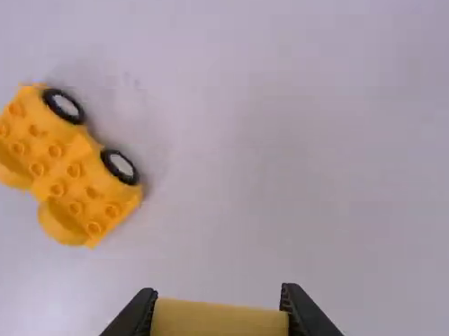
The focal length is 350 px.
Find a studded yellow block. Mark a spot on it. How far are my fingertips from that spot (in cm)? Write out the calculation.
Where the fingertips would meet: pixel (223, 305), depth ≈ 9.5 cm
Studded yellow block: pixel (40, 150), depth ≈ 20.1 cm
Ahead = object depth - fingertip depth = 20.1 - 9.5 = 10.6 cm
Right of the fingertips ≈ -10.4 cm
Down from the fingertips ≈ -5.0 cm
Straight-line distance = √(ahead² + right² + down²) = √(10.6² + (-10.4)² + (-5.0)²) = 15.7 cm
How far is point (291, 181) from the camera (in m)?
0.213
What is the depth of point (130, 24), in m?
0.203
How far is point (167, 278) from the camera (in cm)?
23.8
